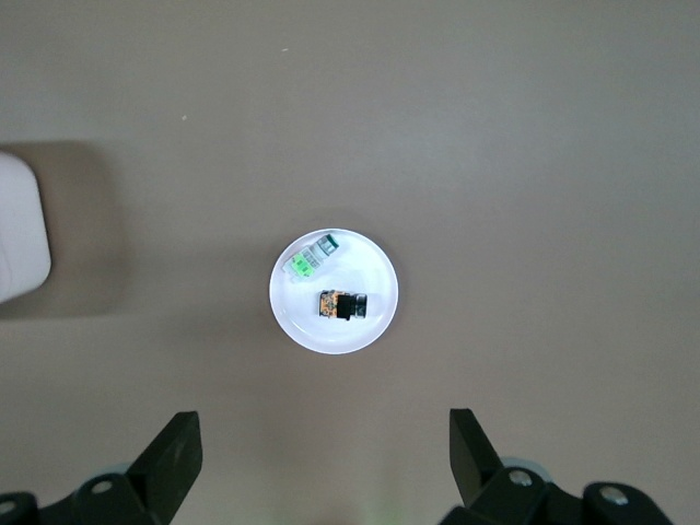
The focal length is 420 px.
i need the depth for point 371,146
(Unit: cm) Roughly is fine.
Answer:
59 centimeters
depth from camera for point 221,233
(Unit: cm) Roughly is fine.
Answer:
61 centimeters
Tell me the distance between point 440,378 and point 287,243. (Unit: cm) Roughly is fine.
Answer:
31 centimeters
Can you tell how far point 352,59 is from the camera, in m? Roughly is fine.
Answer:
0.57 meters
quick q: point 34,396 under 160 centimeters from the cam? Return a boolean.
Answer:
true
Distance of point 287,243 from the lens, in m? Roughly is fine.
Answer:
0.62 meters
